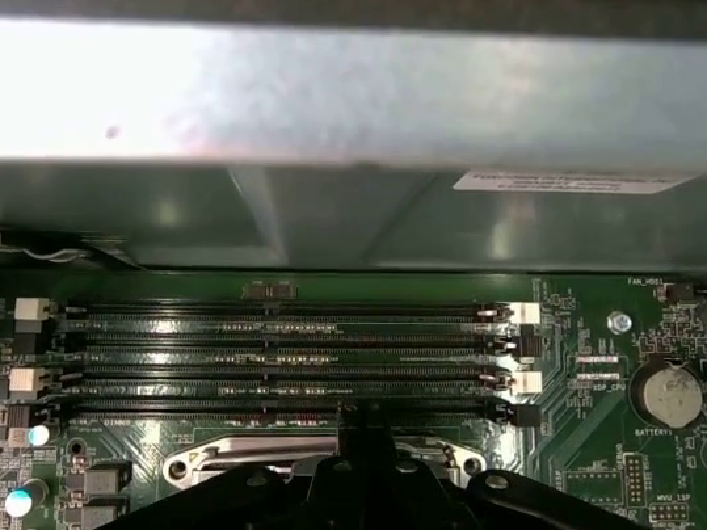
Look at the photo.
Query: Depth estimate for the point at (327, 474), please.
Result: 112 mm
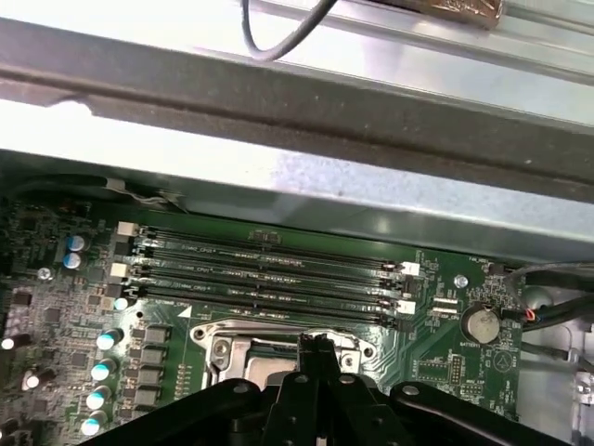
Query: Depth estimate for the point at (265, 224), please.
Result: 207 mm
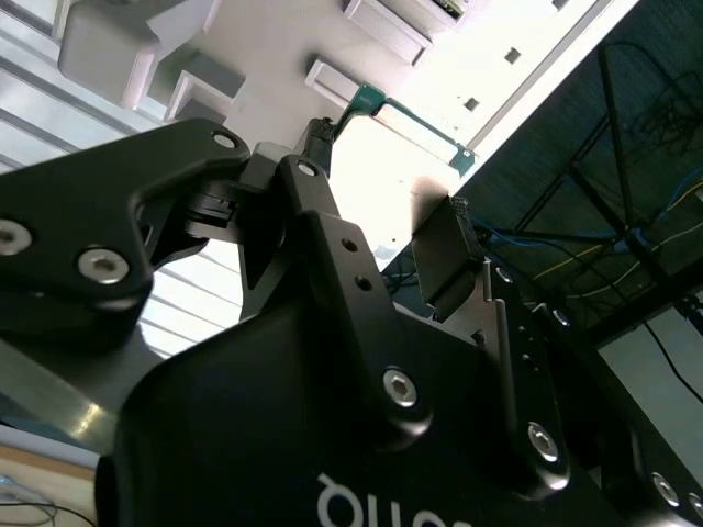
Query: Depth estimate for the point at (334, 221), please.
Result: 95 mm
